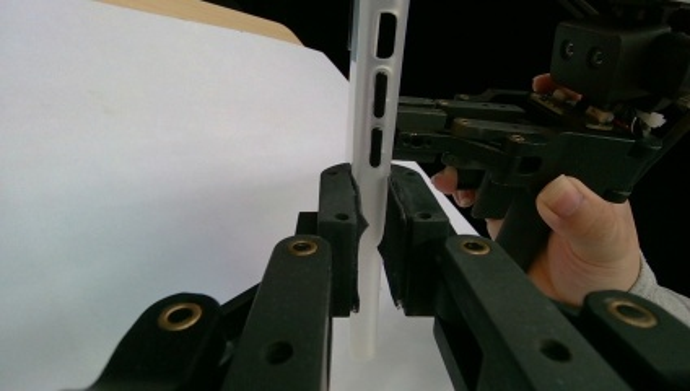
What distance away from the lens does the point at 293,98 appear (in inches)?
18.20

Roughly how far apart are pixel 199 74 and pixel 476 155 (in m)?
0.32

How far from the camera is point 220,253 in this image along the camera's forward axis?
0.25 metres

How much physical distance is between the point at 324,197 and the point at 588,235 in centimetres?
12.8

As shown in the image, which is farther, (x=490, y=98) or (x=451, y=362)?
(x=490, y=98)

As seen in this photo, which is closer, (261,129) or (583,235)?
(583,235)

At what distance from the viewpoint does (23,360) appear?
15.8 cm

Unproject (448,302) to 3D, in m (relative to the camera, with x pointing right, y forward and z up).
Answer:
(0.023, 0.078, -0.024)

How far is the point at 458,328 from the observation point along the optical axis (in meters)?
0.07

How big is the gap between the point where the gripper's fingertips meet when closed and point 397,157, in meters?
0.06

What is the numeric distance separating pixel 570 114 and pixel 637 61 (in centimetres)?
3.0

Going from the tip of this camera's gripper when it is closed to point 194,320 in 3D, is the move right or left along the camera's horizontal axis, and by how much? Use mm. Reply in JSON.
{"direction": "left", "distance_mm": 34}

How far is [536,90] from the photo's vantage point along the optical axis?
0.655 ft

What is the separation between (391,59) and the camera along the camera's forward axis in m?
0.09

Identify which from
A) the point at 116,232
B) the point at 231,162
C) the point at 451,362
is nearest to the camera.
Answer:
the point at 451,362

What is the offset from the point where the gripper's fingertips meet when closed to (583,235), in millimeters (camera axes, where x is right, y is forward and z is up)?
(96, 41, -10)

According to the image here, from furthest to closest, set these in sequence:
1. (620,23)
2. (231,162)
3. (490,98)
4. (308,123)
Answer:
1. (308,123)
2. (231,162)
3. (490,98)
4. (620,23)

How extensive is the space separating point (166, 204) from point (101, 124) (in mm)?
79

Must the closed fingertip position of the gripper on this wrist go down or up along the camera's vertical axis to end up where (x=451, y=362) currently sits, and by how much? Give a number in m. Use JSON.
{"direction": "down", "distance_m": 0.027}

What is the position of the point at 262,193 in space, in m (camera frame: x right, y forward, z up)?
(-0.073, 0.319, 0.002)

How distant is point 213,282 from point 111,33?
0.26 m

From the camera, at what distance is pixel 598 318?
58 millimetres

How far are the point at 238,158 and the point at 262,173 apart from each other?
2.6 cm

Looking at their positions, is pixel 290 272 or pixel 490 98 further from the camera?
pixel 490 98

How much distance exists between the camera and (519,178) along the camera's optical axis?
14.7 centimetres

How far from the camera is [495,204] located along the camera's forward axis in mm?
178

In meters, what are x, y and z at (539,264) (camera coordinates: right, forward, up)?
(0.117, 0.210, -0.041)
